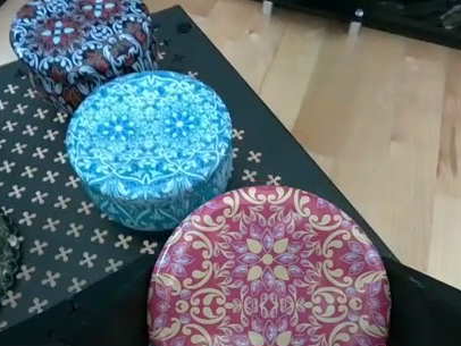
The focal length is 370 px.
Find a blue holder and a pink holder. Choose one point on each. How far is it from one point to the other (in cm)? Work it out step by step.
Blue holder: pixel (150, 145), depth ≈ 13.5 cm
Pink holder: pixel (269, 297), depth ≈ 9.2 cm
Gap in the image plane ≈ 6.0 cm
Depth gap = 13.5 - 9.2 = 4.3 cm
Total distance = √(gap in the image plane² + depth gap²) = √(6.0² + 4.3²) = 7.4 cm
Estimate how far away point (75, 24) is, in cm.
16.0
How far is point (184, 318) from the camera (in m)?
0.09
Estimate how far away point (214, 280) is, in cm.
9.1
